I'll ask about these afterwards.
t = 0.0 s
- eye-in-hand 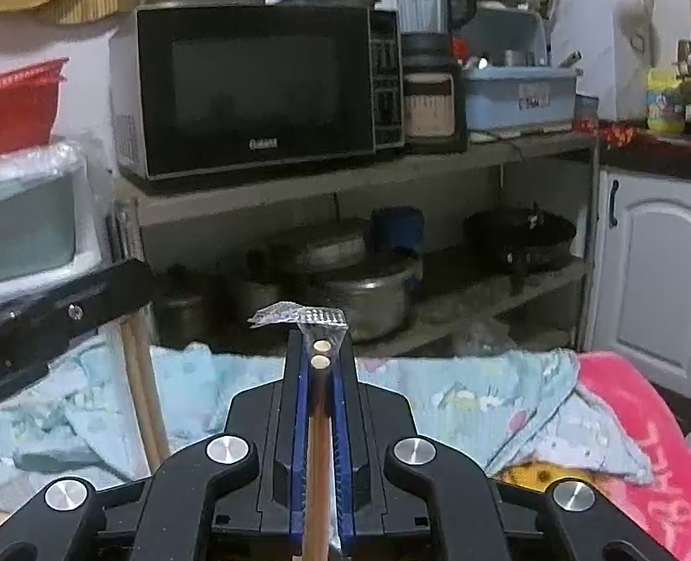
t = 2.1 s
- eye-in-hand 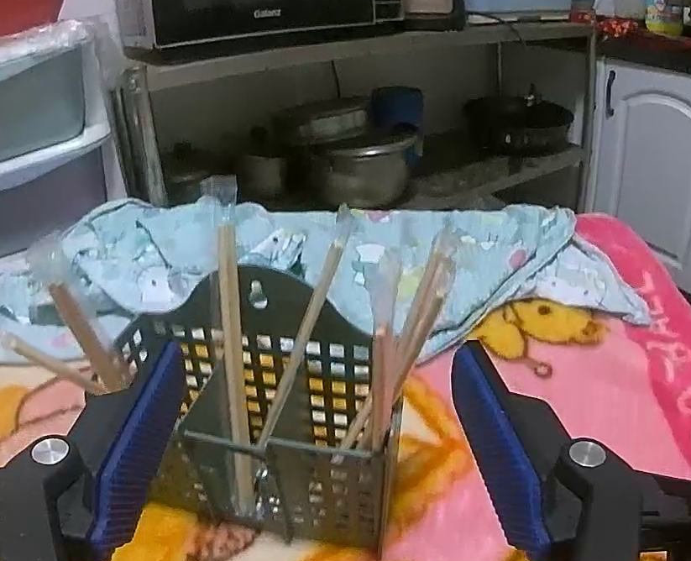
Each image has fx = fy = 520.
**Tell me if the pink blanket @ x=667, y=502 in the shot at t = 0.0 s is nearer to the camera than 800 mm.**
Yes

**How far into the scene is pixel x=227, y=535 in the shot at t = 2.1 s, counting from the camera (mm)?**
305

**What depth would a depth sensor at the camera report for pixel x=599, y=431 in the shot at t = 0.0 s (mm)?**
492

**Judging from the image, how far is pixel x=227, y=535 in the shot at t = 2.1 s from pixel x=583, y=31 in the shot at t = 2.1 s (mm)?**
1350

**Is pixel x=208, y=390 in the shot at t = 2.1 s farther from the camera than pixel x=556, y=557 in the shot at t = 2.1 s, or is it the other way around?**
pixel x=208, y=390 in the shot at t = 2.1 s

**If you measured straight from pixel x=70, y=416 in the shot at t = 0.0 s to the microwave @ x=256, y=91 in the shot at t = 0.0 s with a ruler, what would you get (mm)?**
531

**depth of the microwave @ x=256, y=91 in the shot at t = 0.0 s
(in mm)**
738

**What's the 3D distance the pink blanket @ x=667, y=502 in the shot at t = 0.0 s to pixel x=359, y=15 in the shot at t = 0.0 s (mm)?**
808

